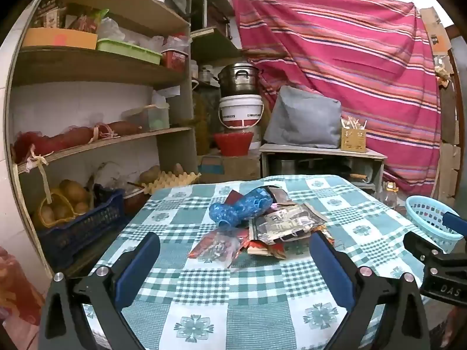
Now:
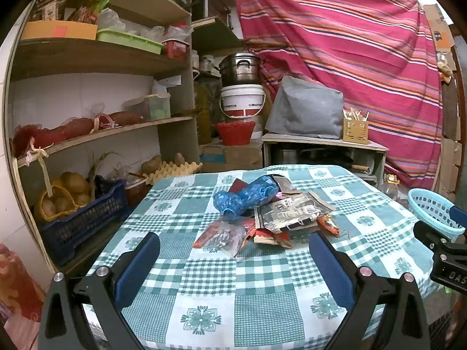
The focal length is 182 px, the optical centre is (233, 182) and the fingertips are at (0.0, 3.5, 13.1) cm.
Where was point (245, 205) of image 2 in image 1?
[240, 216]
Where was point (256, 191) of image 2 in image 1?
[250, 203]
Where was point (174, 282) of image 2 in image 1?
[169, 291]
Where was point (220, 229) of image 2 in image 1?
[215, 240]
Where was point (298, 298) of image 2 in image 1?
[290, 309]
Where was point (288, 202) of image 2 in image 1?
[283, 214]
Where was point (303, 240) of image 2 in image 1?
[297, 251]
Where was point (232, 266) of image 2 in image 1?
[225, 277]
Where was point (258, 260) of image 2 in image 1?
[251, 271]
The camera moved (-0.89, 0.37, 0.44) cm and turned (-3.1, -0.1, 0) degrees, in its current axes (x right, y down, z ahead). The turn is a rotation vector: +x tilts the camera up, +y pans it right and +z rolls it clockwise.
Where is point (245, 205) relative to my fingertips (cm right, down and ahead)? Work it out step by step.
In image 1: (240, 216)
Lens distortion: small
With the camera's turn undone = (240, 216) rotated by (3.1, 0.1, 0) degrees = (240, 206)
Disparity in x = 240 - 245 = -5 px, too small to triangulate
Depth ~ 31.9 cm
Right of the camera = (x - centre x) * depth / focal length = (245 - 233) * 31.9 / 182 = 2.1 cm
Down from the camera = (y - centre y) * depth / focal length = (205 - 182) * 31.9 / 182 = 4.0 cm
Offset = (right, down, depth) - fingertips = (2.1, 4.0, 31.9) - (0.0, 3.5, 13.1) = (2.1, 0.5, 18.8) cm
Between the fingers? no
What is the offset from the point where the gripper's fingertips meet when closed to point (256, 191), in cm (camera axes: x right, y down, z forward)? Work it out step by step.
In image 1: (250, 203)
Lens distortion: small
With the camera's turn undone = (250, 203) rotated by (3.1, 0.1, 0) degrees = (250, 193)
Disparity in x = 250 - 256 = -6 px, too small to triangulate
Depth ~ 29.9 cm
Right of the camera = (x - centre x) * depth / focal length = (256 - 233) * 29.9 / 182 = 3.8 cm
Down from the camera = (y - centre y) * depth / focal length = (191 - 182) * 29.9 / 182 = 1.5 cm
Offset = (right, down, depth) - fingertips = (3.8, 1.5, 29.9) - (0.0, 3.5, 13.1) = (3.8, -2.0, 16.8) cm
Between the fingers? no
